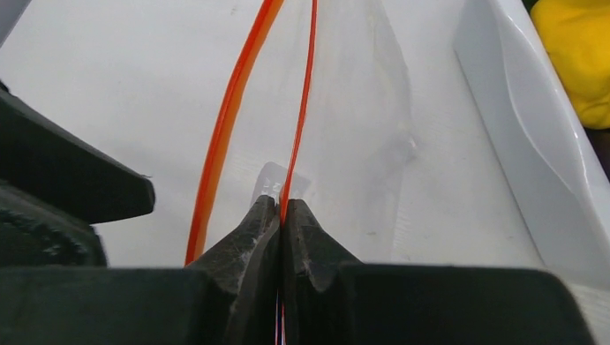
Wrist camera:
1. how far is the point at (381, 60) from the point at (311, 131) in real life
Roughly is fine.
10 centimetres
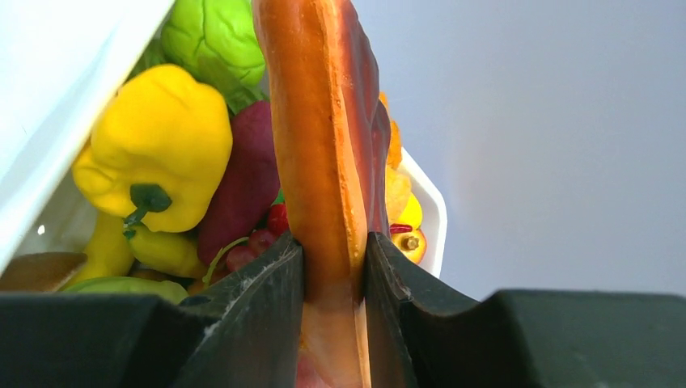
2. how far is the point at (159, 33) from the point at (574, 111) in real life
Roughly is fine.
41 centimetres
